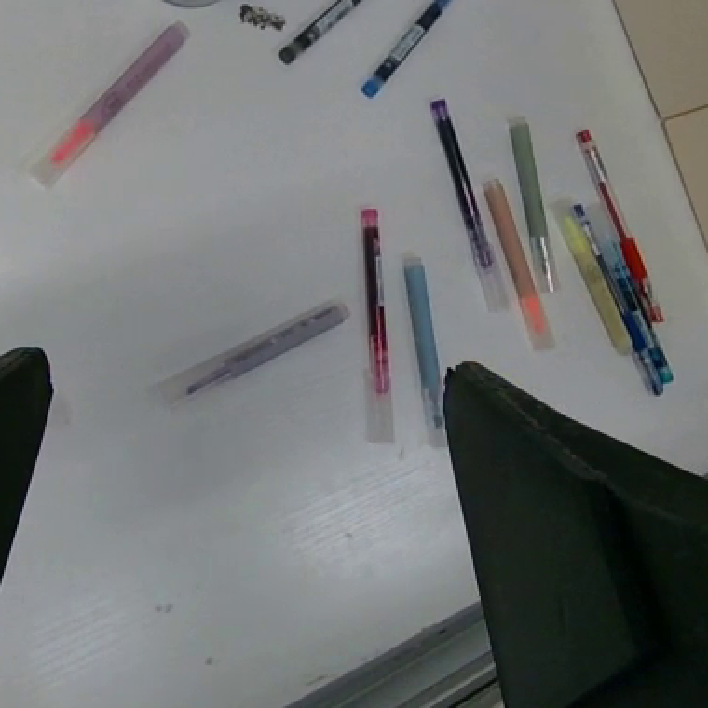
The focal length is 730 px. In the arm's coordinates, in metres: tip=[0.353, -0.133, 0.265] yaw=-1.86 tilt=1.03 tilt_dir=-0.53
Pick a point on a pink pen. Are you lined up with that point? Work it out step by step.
Pink pen: pixel (51, 166)
Spot straight below the gripper: (86, 368)
Gap right in the picture ≈ -0.023 m
Gap up in the picture ≈ 0.105 m
Picture right, in the arm's axes = (cos(yaw), sin(yaw)) = (cos(-1.86), sin(-1.86)) = (-0.285, -0.958)
Picture up, in the arm's axes = (-sin(yaw), cos(yaw)) = (0.958, -0.285)
Move = gap right × picture right + gap up × picture up = -0.023 × (-0.285, -0.958) + 0.105 × (0.958, -0.285) = (0.107, -0.008) m
Goal = tip + move = (0.353, -0.133) + (0.107, -0.008) = (0.460, -0.141) m
Length of the move = √(0.107² + (-0.008)²) = 0.107 m
Lined up (within 0.02 m)? 0.107 ≥ 0.02, so no
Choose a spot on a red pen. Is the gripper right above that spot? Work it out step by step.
Red pen: pixel (584, 138)
Spot straight below the gripper: (86, 368)
Gap right in the picture ≈ 0.333 m
Gap up in the picture ≈ 0.161 m
Picture right, in the arm's axes = (cos(yaw), sin(yaw)) = (cos(-1.86), sin(-1.86)) = (-0.285, -0.958)
Picture up, in the arm's axes = (-sin(yaw), cos(yaw)) = (0.958, -0.285)
Move = gap right × picture right + gap up × picture up = 0.333 × (-0.285, -0.958) + 0.161 × (0.958, -0.285) = (0.059, -0.365) m
Goal = tip + move = (0.353, -0.133) + (0.059, -0.365) = (0.412, -0.498) m
Length of the move = √(0.059² + (-0.365)²) = 0.370 m
Lined up (within 0.02 m)? 0.370 ≥ 0.02, so no
